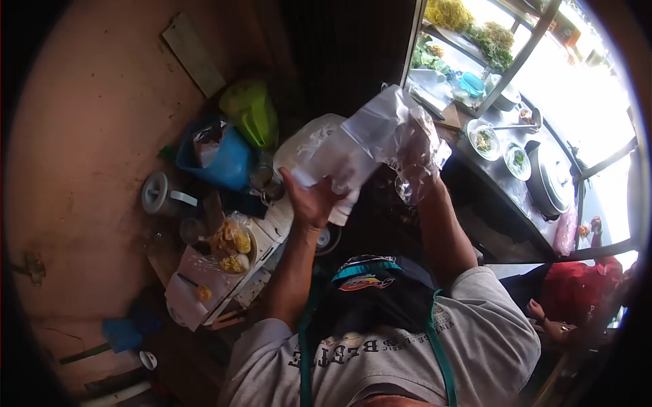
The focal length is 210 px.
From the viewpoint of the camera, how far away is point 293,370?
0.19 m

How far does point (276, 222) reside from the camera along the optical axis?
65.5 centimetres

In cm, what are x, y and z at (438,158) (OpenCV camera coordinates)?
(19.2, -6.7, 30.9)

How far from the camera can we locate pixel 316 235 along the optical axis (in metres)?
0.44

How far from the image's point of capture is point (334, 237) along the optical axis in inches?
50.40

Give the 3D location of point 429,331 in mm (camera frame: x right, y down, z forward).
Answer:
(130, 165, 194)

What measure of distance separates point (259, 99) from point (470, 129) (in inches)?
28.69

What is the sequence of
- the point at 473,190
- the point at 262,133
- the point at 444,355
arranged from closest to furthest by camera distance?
the point at 444,355
the point at 262,133
the point at 473,190

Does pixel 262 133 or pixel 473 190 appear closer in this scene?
pixel 262 133

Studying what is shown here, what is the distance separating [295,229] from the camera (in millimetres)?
423

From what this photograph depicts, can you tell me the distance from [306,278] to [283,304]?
77 millimetres

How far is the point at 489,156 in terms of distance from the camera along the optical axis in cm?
60.9

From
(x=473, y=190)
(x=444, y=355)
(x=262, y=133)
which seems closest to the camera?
(x=444, y=355)

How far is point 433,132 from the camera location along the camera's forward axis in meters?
0.32

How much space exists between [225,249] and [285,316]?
0.28m

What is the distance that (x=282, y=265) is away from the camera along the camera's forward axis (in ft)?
1.37

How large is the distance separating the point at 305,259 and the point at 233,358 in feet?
0.85

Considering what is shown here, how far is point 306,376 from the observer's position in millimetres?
178

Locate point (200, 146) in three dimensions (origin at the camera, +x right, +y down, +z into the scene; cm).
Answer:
(-34.3, -14.3, 49.4)

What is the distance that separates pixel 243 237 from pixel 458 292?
0.54 metres

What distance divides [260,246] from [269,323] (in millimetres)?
351
